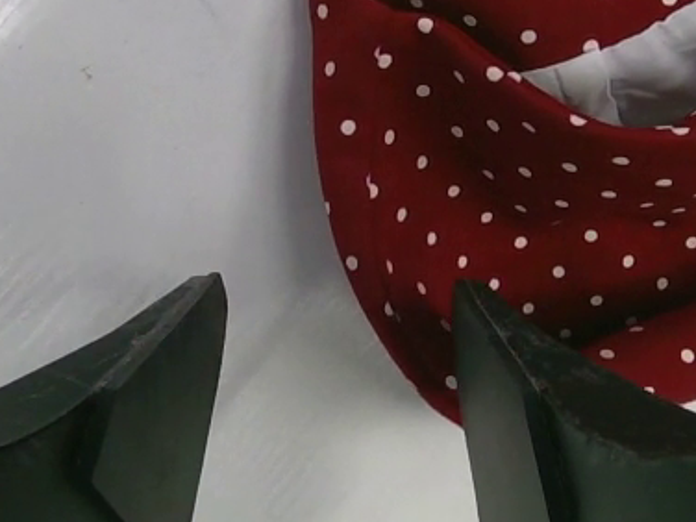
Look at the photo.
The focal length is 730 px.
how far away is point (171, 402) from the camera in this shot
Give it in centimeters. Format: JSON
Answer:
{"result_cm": 11.6}
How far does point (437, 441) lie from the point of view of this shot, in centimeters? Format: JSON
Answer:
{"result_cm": 20.5}
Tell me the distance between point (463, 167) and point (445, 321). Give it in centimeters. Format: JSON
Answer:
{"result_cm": 3.9}
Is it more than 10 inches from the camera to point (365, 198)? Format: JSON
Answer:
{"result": false}
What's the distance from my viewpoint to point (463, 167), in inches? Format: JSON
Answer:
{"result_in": 6.6}
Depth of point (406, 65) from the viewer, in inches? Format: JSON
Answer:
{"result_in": 5.9}
